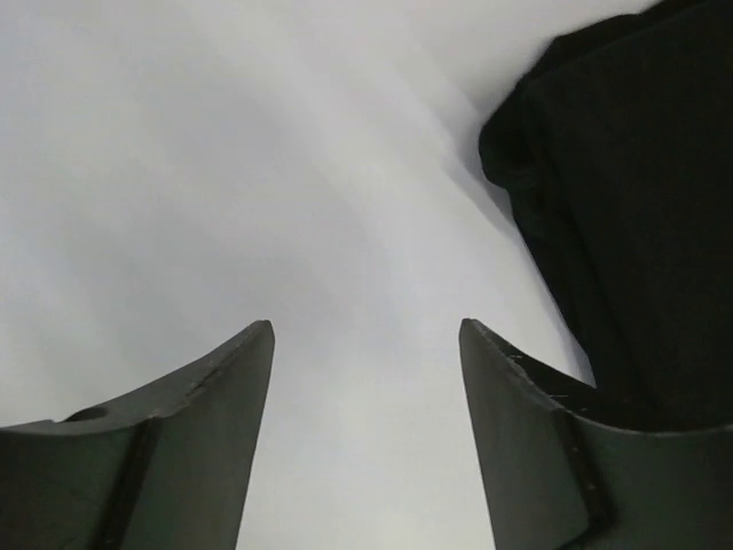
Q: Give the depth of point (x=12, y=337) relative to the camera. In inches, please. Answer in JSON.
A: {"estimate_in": 8.3}
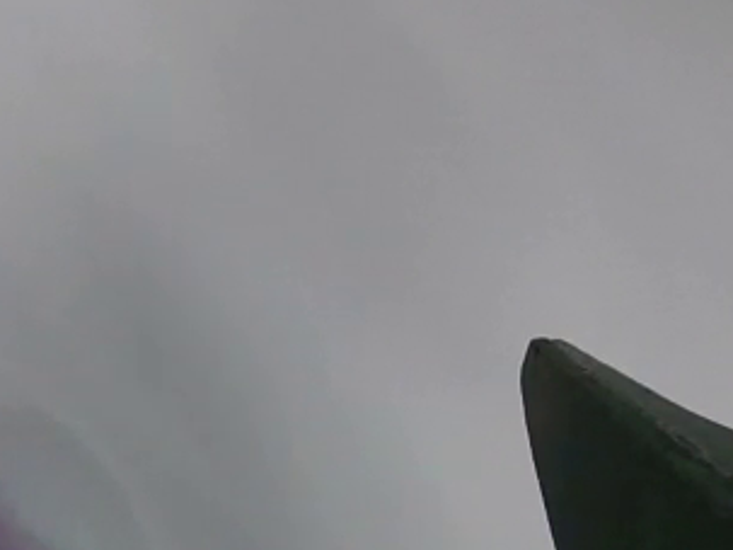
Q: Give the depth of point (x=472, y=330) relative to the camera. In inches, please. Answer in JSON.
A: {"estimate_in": 14.0}
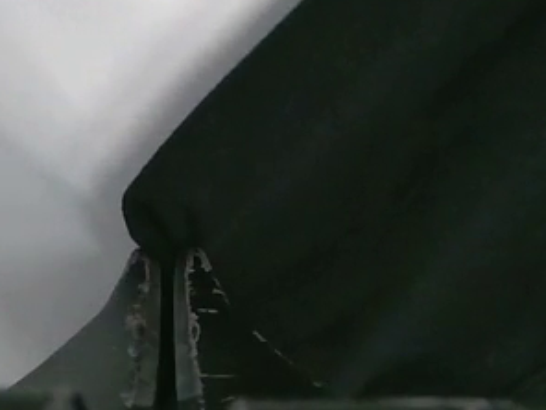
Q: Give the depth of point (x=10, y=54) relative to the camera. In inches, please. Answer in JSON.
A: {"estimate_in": 5.1}
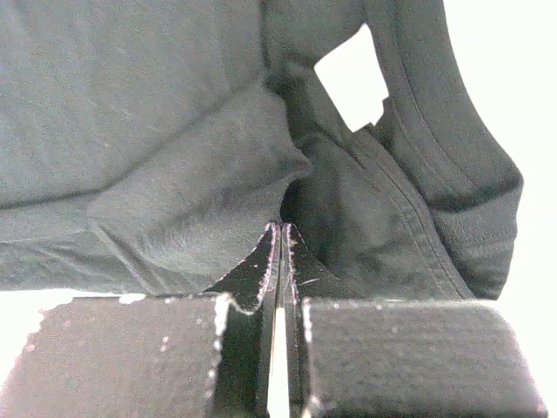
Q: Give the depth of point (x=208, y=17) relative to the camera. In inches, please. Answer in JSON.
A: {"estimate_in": 6.9}
